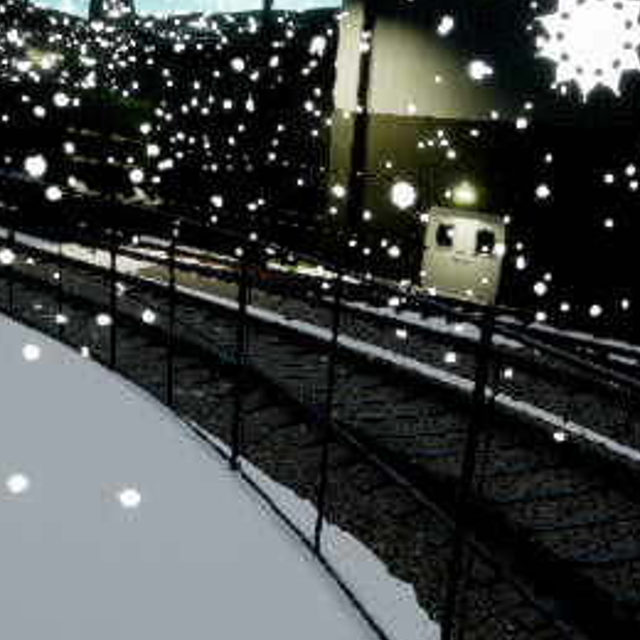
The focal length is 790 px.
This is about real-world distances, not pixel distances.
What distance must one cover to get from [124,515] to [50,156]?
19852 mm

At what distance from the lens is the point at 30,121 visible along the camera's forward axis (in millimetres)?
25208

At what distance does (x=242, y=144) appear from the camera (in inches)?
1334

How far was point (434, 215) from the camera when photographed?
24.7 meters

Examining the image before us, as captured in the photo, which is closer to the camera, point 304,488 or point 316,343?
point 304,488

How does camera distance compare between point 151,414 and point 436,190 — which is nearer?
point 151,414

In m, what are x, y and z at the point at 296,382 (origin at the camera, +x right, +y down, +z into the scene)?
(-0.26, 0.87, 10.65)

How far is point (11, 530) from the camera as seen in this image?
6.05 m

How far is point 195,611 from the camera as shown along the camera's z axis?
494cm

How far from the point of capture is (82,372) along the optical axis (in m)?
10.7

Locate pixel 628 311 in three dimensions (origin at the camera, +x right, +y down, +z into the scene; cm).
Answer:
(801, -27, 1963)

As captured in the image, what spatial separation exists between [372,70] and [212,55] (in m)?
22.7

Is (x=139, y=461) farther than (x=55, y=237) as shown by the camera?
No

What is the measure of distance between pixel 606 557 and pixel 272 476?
125 inches

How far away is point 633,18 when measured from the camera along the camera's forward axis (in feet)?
4.23

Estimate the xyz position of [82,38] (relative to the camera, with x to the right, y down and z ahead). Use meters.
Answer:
(-21.59, -26.26, 88.50)

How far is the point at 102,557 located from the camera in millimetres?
5619

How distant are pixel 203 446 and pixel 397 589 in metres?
3.34

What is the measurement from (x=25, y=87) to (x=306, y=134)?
31.7 feet

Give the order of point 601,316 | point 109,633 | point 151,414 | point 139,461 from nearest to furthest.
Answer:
point 109,633
point 139,461
point 151,414
point 601,316

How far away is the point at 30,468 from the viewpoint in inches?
284

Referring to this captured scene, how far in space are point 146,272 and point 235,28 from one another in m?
29.5

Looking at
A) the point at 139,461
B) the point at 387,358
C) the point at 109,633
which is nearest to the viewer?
the point at 109,633
